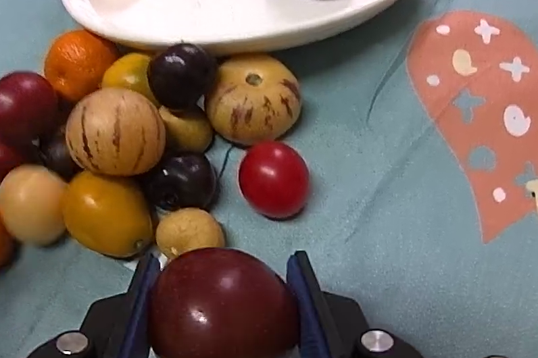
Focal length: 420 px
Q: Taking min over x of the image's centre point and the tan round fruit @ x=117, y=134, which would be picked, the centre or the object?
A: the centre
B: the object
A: B
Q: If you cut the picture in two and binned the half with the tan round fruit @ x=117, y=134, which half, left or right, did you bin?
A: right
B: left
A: B
